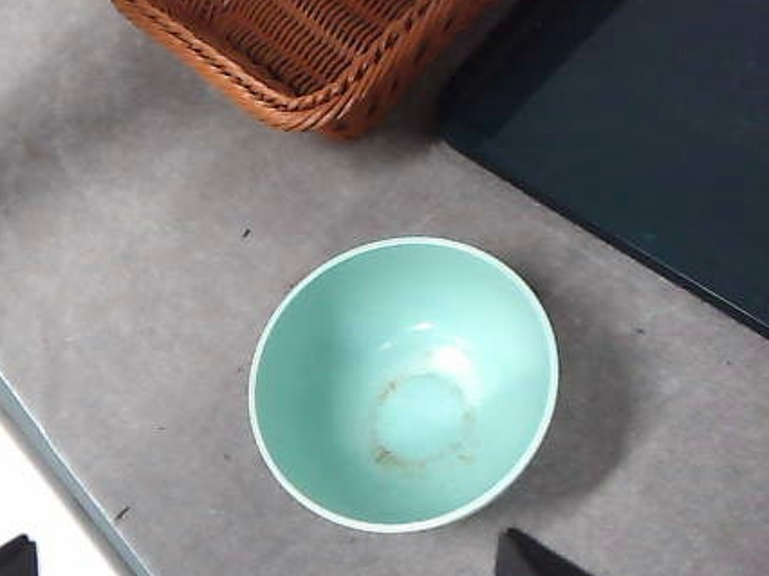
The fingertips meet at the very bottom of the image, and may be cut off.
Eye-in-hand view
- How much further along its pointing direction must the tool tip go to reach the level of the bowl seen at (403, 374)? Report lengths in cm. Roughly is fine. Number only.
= 24
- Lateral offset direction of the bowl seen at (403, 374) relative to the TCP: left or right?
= right
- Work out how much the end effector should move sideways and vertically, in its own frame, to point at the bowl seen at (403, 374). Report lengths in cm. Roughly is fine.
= 6 right and 7 down
